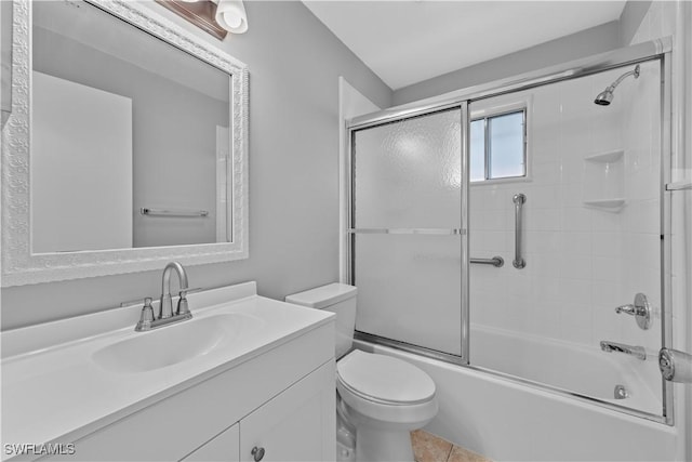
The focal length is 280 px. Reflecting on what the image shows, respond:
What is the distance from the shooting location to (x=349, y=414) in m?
1.42

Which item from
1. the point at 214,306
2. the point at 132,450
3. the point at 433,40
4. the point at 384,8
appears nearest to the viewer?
the point at 132,450

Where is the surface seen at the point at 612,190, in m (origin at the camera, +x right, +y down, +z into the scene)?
(1.72, -0.26, 1.83)

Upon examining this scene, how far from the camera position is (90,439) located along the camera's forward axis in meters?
0.49

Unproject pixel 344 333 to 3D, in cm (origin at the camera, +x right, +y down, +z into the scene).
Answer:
(-1, 60, 166)

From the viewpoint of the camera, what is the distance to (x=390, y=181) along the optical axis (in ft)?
6.22

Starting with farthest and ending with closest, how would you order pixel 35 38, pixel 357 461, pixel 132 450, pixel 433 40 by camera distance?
pixel 433 40 → pixel 357 461 → pixel 35 38 → pixel 132 450

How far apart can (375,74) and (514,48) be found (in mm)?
1043

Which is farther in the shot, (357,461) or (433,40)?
(433,40)

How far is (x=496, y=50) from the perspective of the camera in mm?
2125

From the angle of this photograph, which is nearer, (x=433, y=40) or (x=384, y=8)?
(x=384, y=8)

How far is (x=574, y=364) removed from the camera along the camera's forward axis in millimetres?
1906

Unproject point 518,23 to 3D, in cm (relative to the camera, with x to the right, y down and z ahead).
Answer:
(111, -134, 183)

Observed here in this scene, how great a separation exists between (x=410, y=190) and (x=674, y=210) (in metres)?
1.13

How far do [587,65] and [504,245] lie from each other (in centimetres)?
128

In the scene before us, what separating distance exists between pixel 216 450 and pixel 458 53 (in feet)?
8.72

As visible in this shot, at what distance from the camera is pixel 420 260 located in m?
1.79

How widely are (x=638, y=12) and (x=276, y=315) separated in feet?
7.78

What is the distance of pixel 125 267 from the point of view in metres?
0.94

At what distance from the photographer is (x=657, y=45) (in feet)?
3.81

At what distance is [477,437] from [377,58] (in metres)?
2.58

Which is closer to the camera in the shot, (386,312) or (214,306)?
(214,306)

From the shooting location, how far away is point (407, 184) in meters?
1.82
